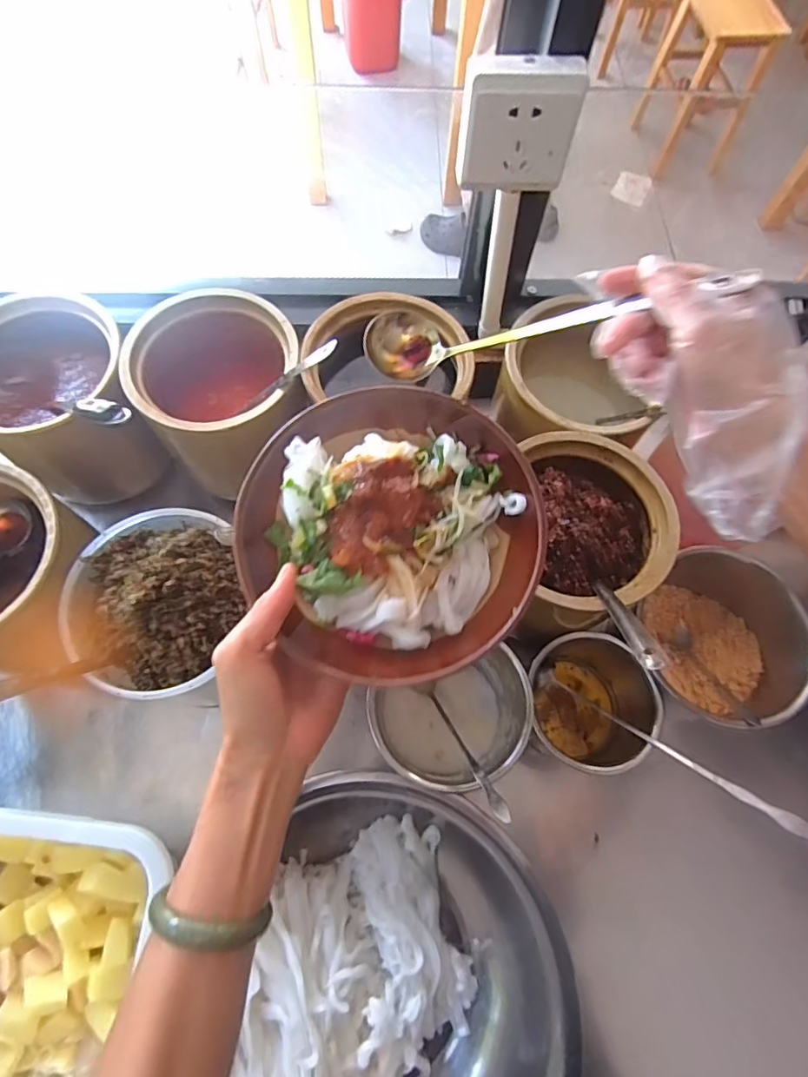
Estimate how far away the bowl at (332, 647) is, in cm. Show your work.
Edges: (233, 529), (545, 529)
Real span ≈ 19.3 cm
Apparent span = 545 − 233 = 312 px
Focal length ≈ 540 px
Depth = focal length × real span ÷ apparent span = 540 × 19.3 ÷ 312 = 33.4 cm
